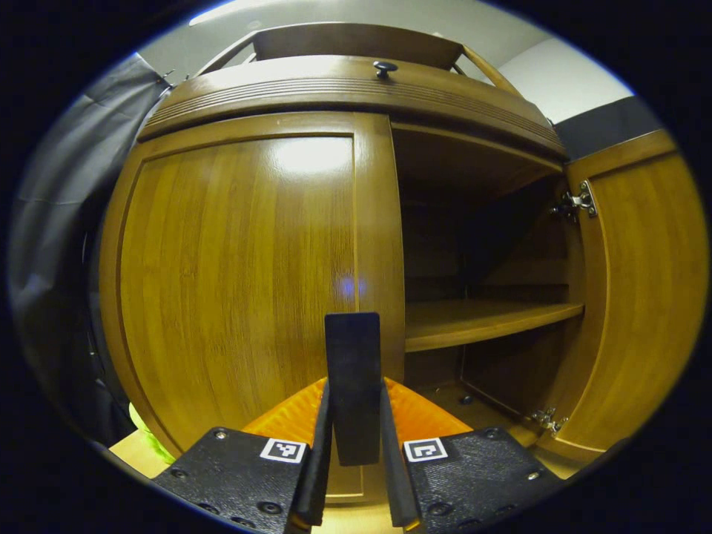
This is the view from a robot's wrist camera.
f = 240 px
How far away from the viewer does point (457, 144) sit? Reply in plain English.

Measured from the camera, point (457, 144) is 19.9 centimeters away.

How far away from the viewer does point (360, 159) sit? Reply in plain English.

Measured from the camera, point (360, 159) is 15.0 centimeters away.

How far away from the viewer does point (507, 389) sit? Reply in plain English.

Measured from the camera, point (507, 389) is 31.9 centimeters away.

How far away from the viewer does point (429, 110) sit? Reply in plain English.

Measured from the camera, point (429, 110) is 16.2 centimeters away.

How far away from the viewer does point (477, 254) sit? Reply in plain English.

Measured from the camera, point (477, 254) is 46.1 centimeters away.

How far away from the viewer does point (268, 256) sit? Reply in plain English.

Measured from the camera, point (268, 256) is 13.6 centimeters away.

